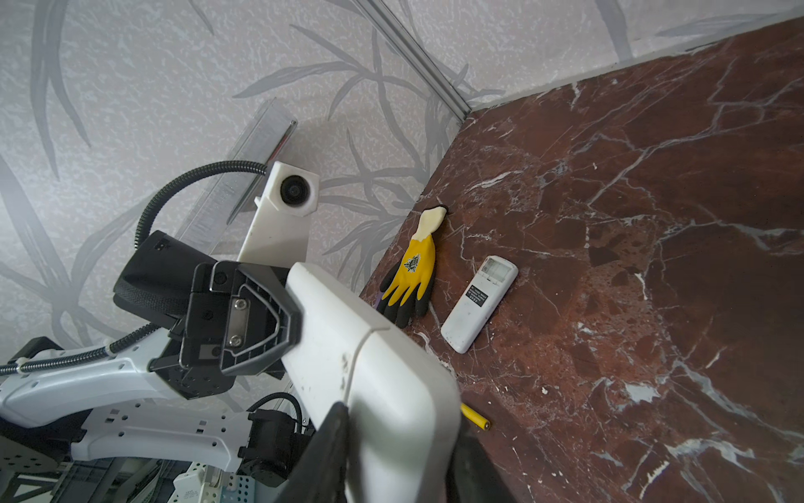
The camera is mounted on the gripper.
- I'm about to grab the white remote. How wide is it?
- 0.048 meters
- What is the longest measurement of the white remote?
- 0.135 meters
